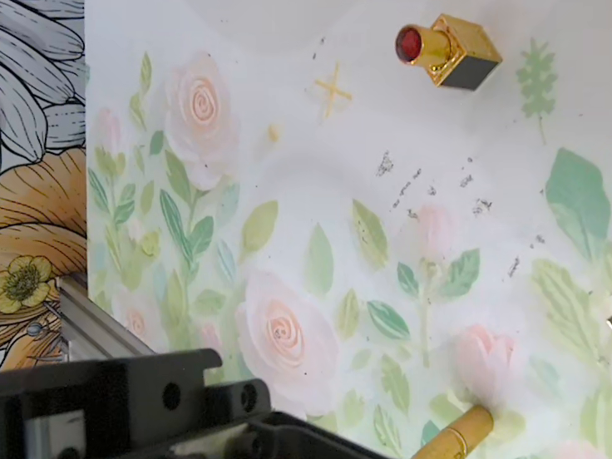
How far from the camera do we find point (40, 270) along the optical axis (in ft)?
2.255

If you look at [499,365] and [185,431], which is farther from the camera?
[499,365]

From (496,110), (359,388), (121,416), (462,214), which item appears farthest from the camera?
(359,388)

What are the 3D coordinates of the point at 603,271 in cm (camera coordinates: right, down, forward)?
(14.8, 1.9, 25.3)

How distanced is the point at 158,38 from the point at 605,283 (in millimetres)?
396

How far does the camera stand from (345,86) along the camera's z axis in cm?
36.1

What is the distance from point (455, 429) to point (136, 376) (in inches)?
8.10

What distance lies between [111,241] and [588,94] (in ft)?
1.584

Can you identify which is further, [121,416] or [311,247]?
[311,247]

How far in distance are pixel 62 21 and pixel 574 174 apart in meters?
0.540

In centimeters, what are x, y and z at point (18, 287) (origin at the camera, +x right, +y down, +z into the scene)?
(-29.2, 5.9, 67.8)

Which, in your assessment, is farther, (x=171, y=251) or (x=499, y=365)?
(x=171, y=251)

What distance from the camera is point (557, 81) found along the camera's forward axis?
0.259 meters

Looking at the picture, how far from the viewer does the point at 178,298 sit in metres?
0.539

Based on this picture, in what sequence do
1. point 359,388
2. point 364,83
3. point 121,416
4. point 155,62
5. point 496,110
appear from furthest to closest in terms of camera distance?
point 155,62 > point 359,388 > point 364,83 > point 496,110 > point 121,416

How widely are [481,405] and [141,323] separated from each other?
0.375 m

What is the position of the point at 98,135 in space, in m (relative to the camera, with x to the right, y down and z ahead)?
(-0.185, -0.081, 0.589)

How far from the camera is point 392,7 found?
0.328 meters

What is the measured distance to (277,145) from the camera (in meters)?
0.416

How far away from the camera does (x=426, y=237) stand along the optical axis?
1.083ft

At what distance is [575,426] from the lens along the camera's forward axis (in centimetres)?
27.3

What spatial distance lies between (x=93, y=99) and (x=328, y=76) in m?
0.295

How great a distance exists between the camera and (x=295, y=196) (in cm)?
40.9
